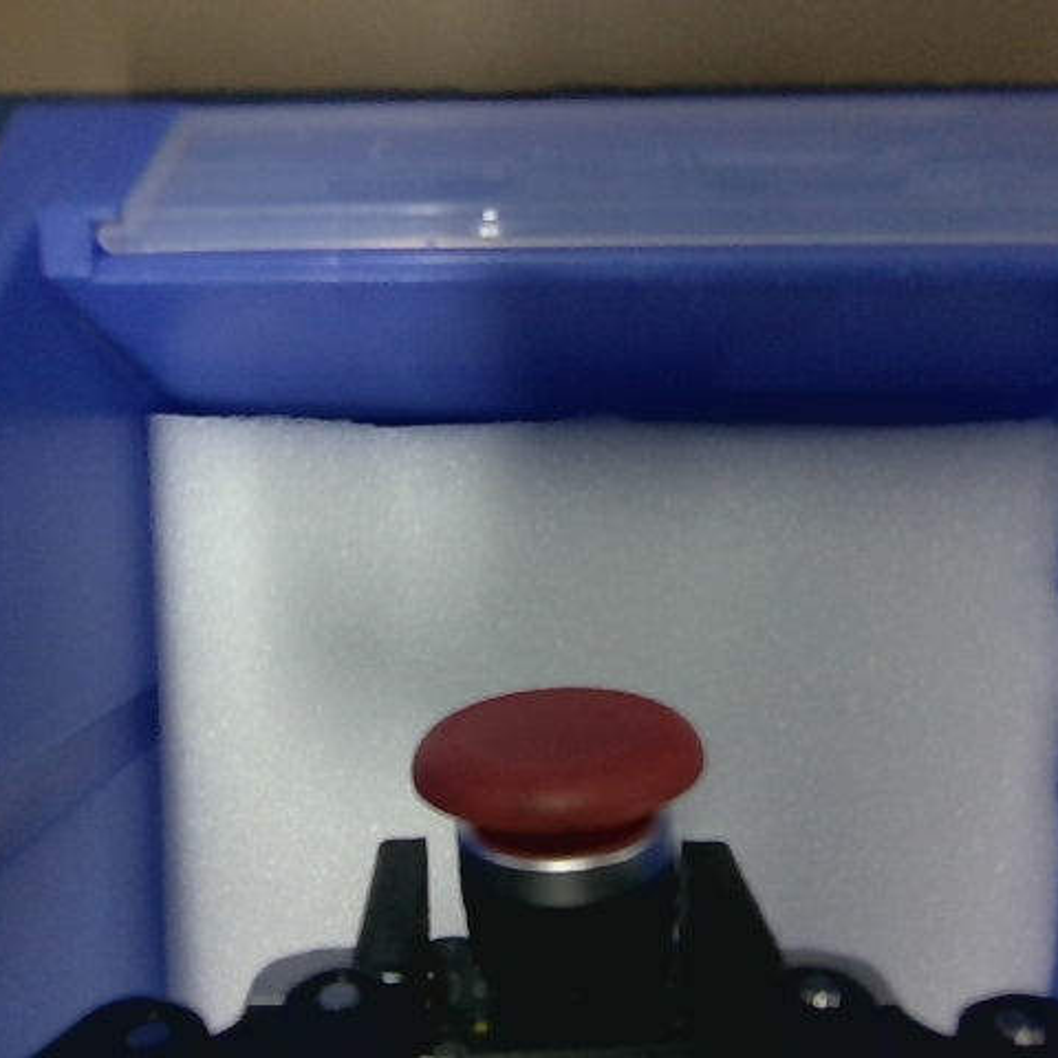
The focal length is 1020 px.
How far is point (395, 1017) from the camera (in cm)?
10.9
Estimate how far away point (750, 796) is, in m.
0.197
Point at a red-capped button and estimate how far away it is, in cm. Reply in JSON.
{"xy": [563, 770], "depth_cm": 13.0}
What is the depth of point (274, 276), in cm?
15.4
